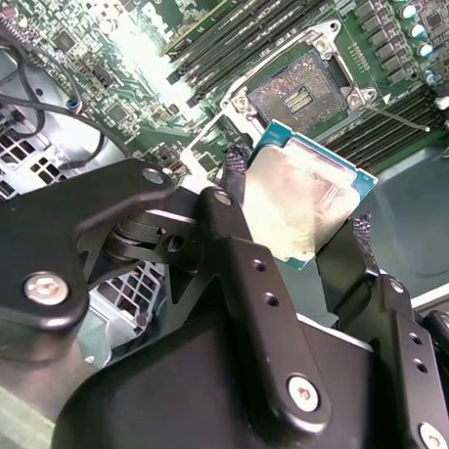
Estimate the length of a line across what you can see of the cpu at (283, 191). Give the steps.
Real size ≈ 4.1 cm
Opposite edges: (247, 170), (339, 225)
Size in the image = √((339 - 247)² + (225 - 170)²) = 107 px
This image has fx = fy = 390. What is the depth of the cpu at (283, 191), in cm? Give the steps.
Distance from the camera = focal length · real size / size in the image = 390 · 4.1 / 107 = 14.9 cm
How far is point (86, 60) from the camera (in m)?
0.281
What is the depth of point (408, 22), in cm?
25.9
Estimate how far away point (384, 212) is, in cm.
29.0
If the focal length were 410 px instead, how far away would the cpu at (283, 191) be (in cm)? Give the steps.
Distance from the camera = focal length · real size / size in the image = 410 · 4.1 / 107 = 15.7 cm
